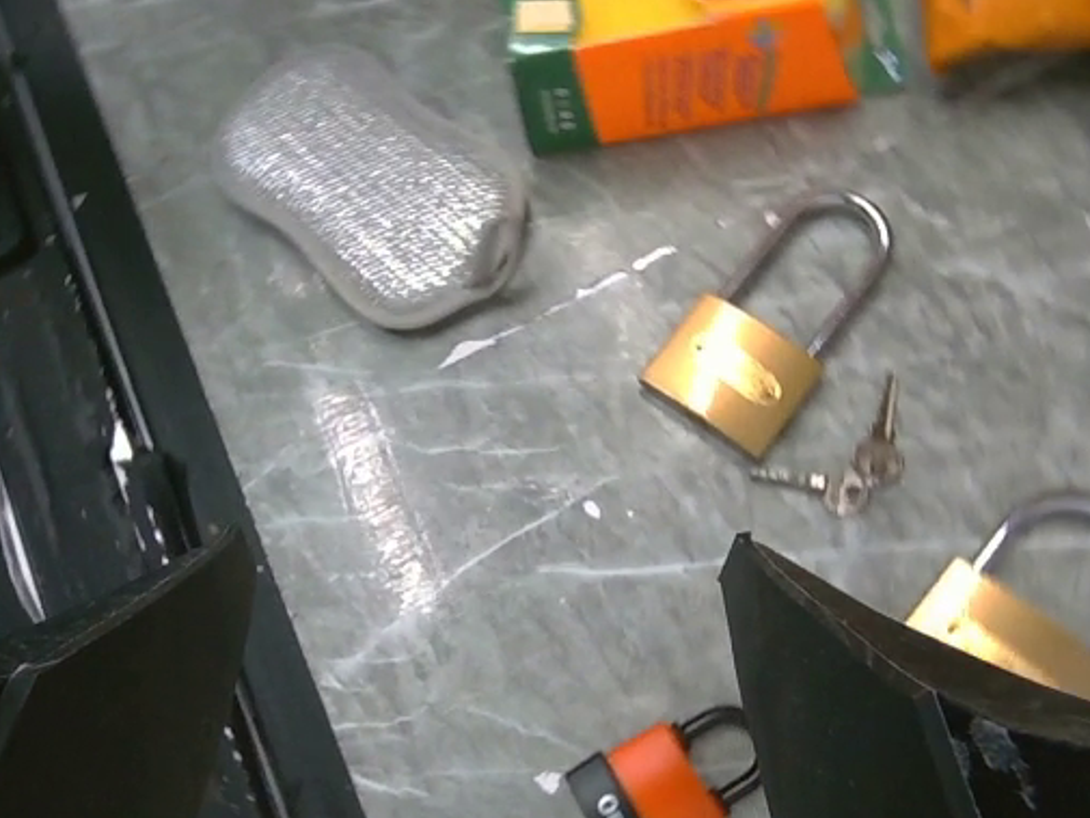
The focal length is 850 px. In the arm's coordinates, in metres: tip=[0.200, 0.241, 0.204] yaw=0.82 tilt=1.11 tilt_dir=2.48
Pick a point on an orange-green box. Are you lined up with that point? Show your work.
Orange-green box: at (635, 39)
Spot straight below the gripper: (590, 615)
Offset right in the image ≈ 0.025 m
Offset up in the image ≈ 0.203 m
Image right, in the arm's axes = (cos(yaw), sin(yaw)) = (cos(0.82), sin(0.82)) = (0.682, 0.731)
Image up, in the arm's axes = (-sin(yaw), cos(yaw)) = (-0.731, 0.682)
Move = offset right · image right + offset up · image up = 0.025 · (0.682, 0.731) + 0.203 · (-0.731, 0.682) = (-0.131, 0.157) m
Goal = tip + move = (0.200, 0.241) + (-0.131, 0.157) = (0.069, 0.398) m
Length of the move = √((-0.131)² + 0.157²) = 0.204 m
Lined up (within 0.02 m)? 0.204 ≥ 0.02, so no
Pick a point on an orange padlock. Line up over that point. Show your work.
Orange padlock: at (644, 797)
Spot straight below the gripper: (590, 615)
Offset right in the image ≈ 0.020 m
Offset up in the image ≈ -0.064 m
Image right, in the arm's axes = (cos(yaw), sin(yaw)) = (cos(0.82), sin(0.82)) = (0.682, 0.731)
Image up, in the arm's axes = (-sin(yaw), cos(yaw)) = (-0.731, 0.682)
Move = offset right · image right + offset up · image up = 0.020 · (0.682, 0.731) + (-0.064) · (-0.731, 0.682) = (0.060, -0.029) m
Goal = tip + move = (0.200, 0.241) + (0.060, -0.029) = (0.260, 0.212) m
Length of the move = √(0.060² + (-0.029)²) = 0.067 m
Already lined up (within 0.02 m)? 0.067 ≥ 0.02, so no
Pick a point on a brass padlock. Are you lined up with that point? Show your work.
Brass padlock: at (730, 370)
Spot straight below the gripper: (590, 615)
Offset right in the image ≈ 0.056 m
Offset up in the image ≈ 0.092 m
Image right, in the arm's axes = (cos(yaw), sin(yaw)) = (cos(0.82), sin(0.82)) = (0.682, 0.731)
Image up, in the arm's axes = (-sin(yaw), cos(yaw)) = (-0.731, 0.682)
Move = offset right · image right + offset up · image up = 0.056 · (0.682, 0.731) + 0.092 · (-0.731, 0.682) = (-0.029, 0.104) m
Goal = tip + move = (0.200, 0.241) + (-0.029, 0.104) = (0.171, 0.345) m
Length of the move = √((-0.029)² + 0.104²) = 0.108 m
Lined up (within 0.02 m)? 0.108 ≥ 0.02, so no
